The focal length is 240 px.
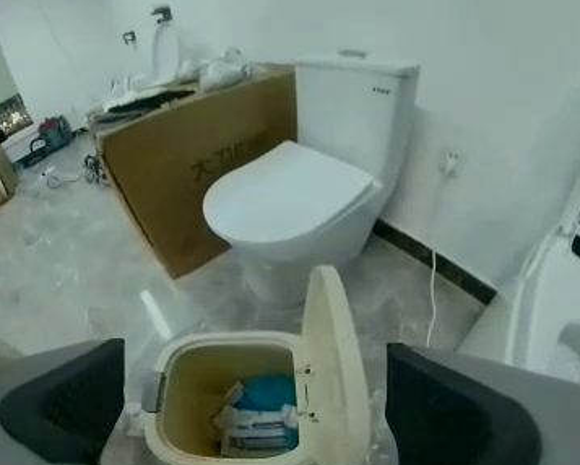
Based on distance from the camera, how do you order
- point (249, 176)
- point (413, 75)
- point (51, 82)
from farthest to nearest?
point (51, 82)
point (249, 176)
point (413, 75)

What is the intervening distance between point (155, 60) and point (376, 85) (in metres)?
1.53

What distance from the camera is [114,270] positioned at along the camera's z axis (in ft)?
3.10

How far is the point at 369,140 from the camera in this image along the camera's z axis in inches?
25.55

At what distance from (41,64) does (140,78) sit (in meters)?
2.02

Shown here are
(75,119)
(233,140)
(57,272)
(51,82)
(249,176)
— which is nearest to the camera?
(249,176)

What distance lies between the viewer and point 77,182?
1.57 m

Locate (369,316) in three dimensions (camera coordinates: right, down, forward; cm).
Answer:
(28.1, 28.8, 83.4)

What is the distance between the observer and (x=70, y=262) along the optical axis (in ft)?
3.17

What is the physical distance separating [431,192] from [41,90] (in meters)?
4.22

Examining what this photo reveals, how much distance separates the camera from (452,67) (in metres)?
0.55

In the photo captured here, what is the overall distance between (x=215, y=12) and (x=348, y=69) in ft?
3.40

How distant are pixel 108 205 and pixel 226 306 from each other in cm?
114.3

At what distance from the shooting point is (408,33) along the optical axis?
575mm

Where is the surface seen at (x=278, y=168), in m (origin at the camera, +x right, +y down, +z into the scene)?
(-0.031, -0.192, 0.721)

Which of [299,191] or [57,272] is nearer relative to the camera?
[299,191]

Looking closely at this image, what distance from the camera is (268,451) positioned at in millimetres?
458

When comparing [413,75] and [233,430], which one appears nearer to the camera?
[233,430]

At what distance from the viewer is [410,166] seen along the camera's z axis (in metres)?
0.82

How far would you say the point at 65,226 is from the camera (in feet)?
3.86

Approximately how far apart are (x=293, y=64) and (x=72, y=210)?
1671 millimetres

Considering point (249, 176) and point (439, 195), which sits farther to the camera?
point (439, 195)

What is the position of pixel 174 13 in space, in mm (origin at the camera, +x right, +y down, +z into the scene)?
(-738, -1535, 1229)
